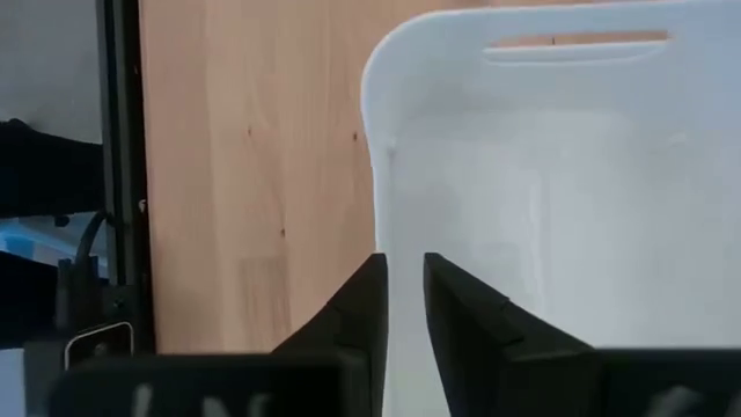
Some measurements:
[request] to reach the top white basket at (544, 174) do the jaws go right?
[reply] Yes.
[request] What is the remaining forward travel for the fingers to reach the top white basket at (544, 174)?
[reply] About 0.103 m.
